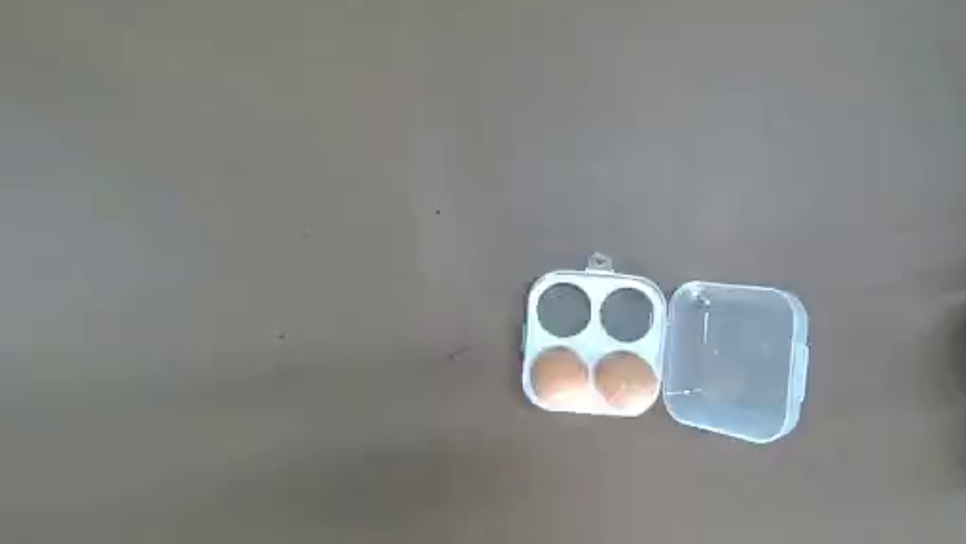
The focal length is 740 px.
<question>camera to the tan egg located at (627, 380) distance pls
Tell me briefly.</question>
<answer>From the viewpoint of this photo, the tan egg located at (627, 380) is 526 millimetres away.</answer>
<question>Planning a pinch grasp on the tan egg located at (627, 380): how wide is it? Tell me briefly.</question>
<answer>The true width of the tan egg located at (627, 380) is 48 millimetres.</answer>
